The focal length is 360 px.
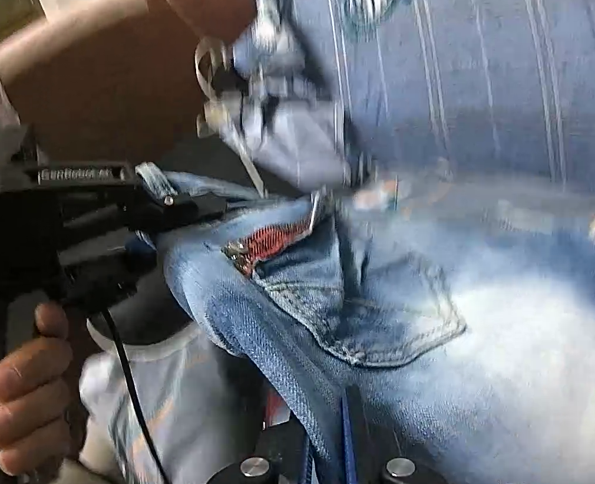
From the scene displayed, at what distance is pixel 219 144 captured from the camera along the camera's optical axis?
1.862ft

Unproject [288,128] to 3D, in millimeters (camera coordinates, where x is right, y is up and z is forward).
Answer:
(-16, 175, 540)

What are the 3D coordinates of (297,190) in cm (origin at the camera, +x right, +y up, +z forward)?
(0.0, 7.3, 51.5)

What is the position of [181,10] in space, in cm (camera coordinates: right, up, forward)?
(-25.2, 50.2, 63.5)

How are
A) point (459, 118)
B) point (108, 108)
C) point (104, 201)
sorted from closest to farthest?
point (104, 201)
point (459, 118)
point (108, 108)

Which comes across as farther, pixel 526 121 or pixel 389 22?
pixel 389 22

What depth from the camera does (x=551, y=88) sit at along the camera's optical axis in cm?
31.3

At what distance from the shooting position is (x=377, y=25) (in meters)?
0.457

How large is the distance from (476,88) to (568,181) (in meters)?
0.160

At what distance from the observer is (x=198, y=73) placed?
0.605 meters

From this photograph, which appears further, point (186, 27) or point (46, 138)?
point (186, 27)

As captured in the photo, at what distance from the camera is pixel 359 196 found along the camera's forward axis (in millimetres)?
512

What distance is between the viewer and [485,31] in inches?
13.71

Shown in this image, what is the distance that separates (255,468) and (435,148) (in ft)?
1.569

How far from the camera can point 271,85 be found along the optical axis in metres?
0.563

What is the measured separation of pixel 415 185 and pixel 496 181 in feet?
0.364

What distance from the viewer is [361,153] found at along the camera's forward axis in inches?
22.15

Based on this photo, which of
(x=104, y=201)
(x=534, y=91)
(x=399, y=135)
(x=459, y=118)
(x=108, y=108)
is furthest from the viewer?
(x=108, y=108)

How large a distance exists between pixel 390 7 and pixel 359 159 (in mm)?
251

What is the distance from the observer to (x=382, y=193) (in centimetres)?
49.0

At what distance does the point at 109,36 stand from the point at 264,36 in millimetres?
326

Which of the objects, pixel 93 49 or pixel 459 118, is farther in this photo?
pixel 93 49

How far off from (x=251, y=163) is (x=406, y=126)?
0.745 ft
